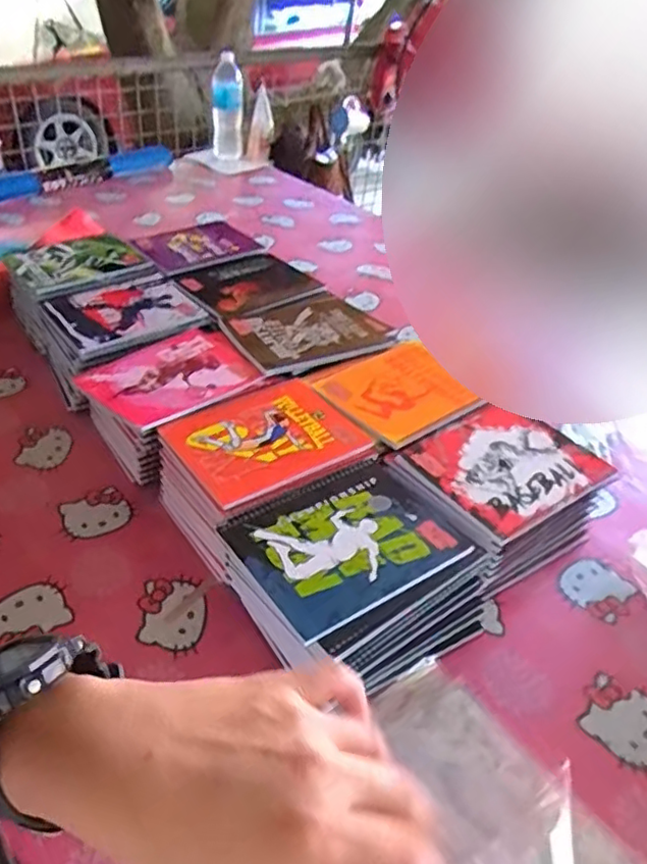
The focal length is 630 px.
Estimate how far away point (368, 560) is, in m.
0.568
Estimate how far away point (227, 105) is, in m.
1.658
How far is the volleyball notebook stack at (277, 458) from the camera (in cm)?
72.0
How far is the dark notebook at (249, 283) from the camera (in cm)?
98.1
